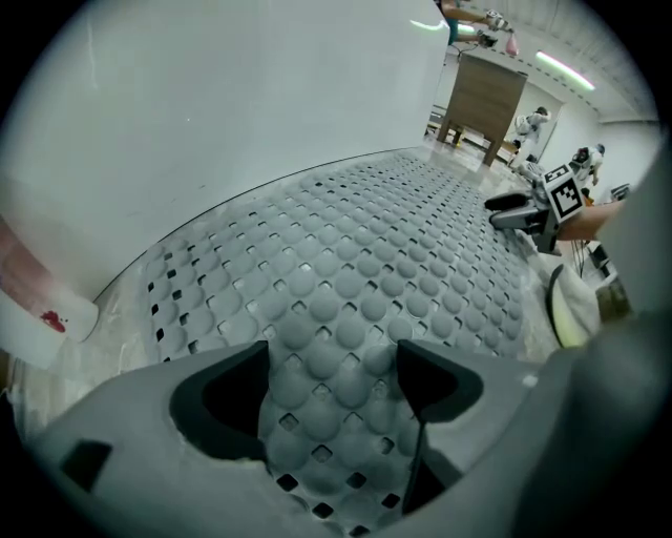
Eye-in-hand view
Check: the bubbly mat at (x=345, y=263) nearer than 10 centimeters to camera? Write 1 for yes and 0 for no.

0

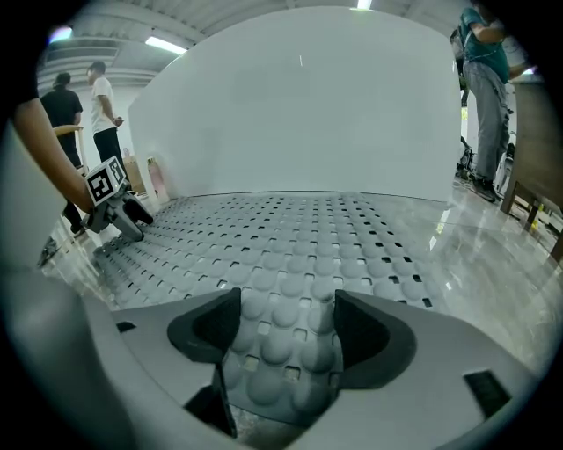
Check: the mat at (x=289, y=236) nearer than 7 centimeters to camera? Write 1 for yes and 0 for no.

0

